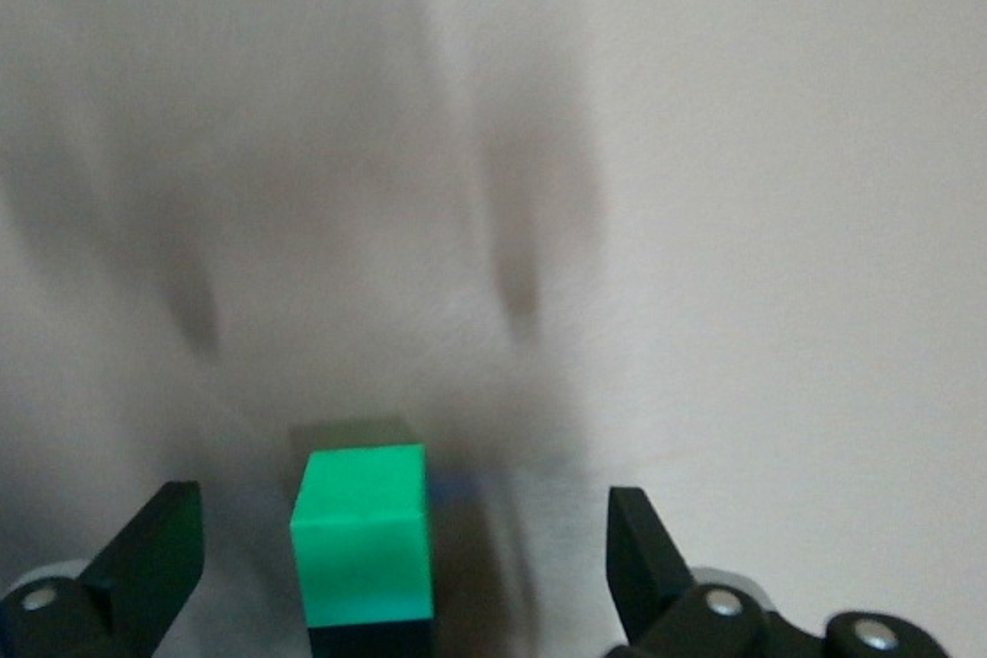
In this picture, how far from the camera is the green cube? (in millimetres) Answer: 159
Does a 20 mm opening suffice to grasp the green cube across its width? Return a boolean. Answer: False
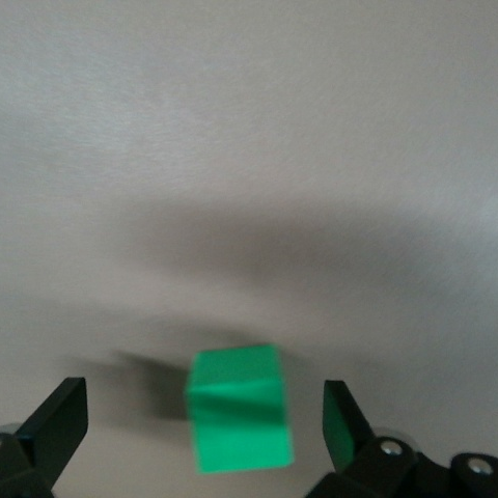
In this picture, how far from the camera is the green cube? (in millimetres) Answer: 138
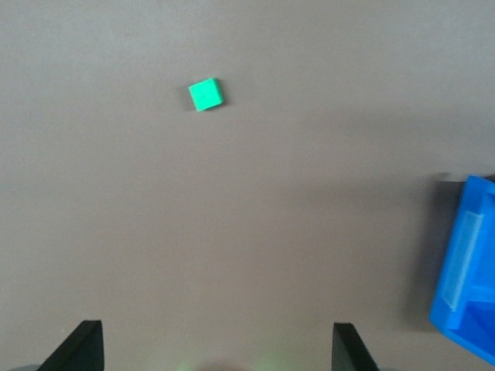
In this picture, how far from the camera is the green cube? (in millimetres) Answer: 530
